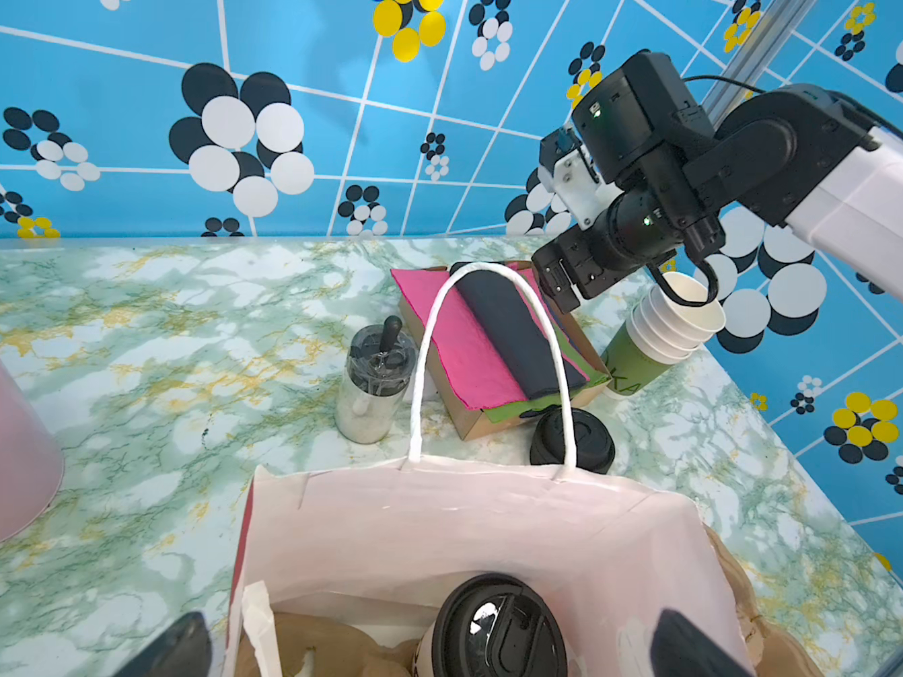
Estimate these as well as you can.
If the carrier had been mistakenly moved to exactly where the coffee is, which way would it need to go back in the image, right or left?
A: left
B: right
A
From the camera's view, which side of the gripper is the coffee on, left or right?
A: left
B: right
B
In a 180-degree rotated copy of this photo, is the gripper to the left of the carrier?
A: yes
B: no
A
